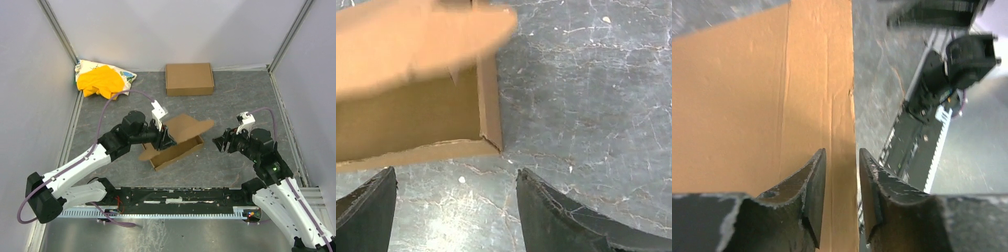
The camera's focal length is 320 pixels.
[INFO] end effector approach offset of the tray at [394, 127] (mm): 174
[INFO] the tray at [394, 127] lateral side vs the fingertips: left
